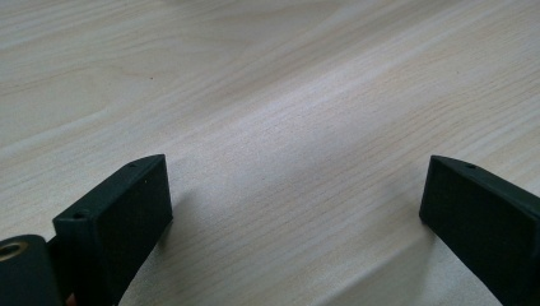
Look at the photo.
From the camera's point of view, is the surface at [136, 38] more than 230 mm away?
A) No
B) Yes

A) No

Give me the range from the camera to the surface at [93, 139].
A) 101 mm
B) 70 mm
C) 48 mm
D) 147 mm

D) 147 mm

please estimate depth for the surface at [187, 149]
A) 290 mm
B) 145 mm

B) 145 mm

Depth reading at the surface at [84, 125]?
A) 804 mm
B) 262 mm
C) 150 mm
D) 459 mm

C) 150 mm

Which of these two is further from the camera: the surface at [177, 115], the surface at [110, 265]?
A) the surface at [177, 115]
B) the surface at [110, 265]

A) the surface at [177, 115]

Are the camera and the surface at [344, 42] separated by more than 100 mm?
A) Yes
B) No

A) Yes

Estimate the distance that separates the surface at [93, 139] and the surface at [177, 115].
A) 22 mm
B) 46 mm
C) 94 mm

B) 46 mm

